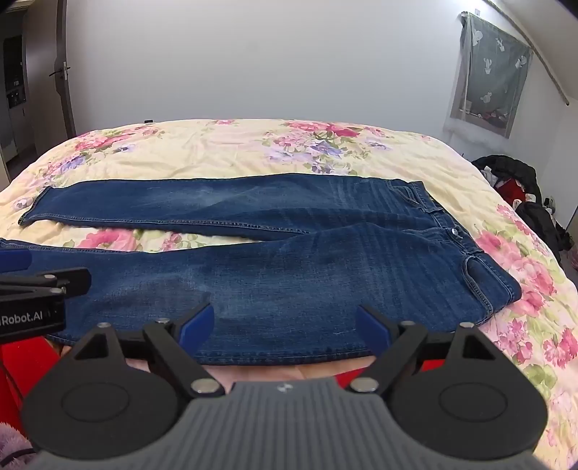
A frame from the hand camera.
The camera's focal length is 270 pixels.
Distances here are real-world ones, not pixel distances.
Distance from point (x=469, y=289) to point (x=411, y=166)?
485 millimetres

Figure out the depth difference between point (x=384, y=199) and the closer point (x=472, y=273)
183 millimetres

Which is at less depth: point (x=411, y=166) or point (x=247, y=269)?
point (x=247, y=269)

In terms of depth, which comes first from the camera: point (x=469, y=289) or point (x=221, y=227)?
point (x=469, y=289)

If I'm looking through this camera, how far away is point (x=477, y=282)?
369 millimetres

